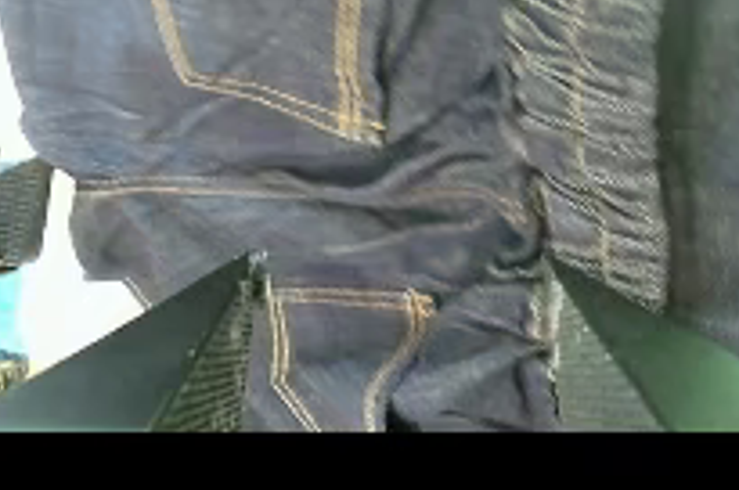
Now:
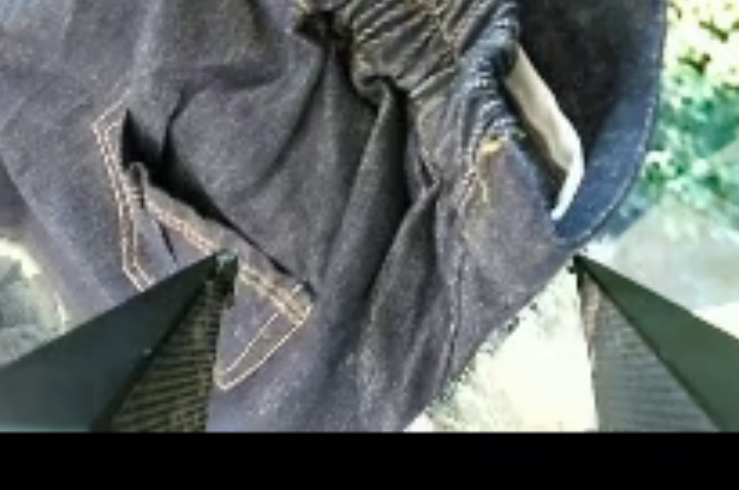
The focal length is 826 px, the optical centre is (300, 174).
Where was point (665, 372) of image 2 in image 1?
on the gripper
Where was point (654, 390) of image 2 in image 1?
on the gripper
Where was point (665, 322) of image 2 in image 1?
on the gripper
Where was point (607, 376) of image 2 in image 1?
on the gripper
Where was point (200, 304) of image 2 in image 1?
on the gripper
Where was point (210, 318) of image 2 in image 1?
on the gripper
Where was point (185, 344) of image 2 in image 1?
on the gripper
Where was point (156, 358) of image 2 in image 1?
on the gripper
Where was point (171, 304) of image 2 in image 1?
on the gripper
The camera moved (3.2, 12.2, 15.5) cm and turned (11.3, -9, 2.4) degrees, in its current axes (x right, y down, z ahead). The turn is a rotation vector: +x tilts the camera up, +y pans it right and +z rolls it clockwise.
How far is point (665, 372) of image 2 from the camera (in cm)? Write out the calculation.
In image 1: it moves with the camera, so can't triangulate
Estimated depth ≈ 12.2 cm
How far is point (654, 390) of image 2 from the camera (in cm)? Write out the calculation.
In image 1: it moves with the camera, so can't triangulate
Estimated depth ≈ 12.6 cm
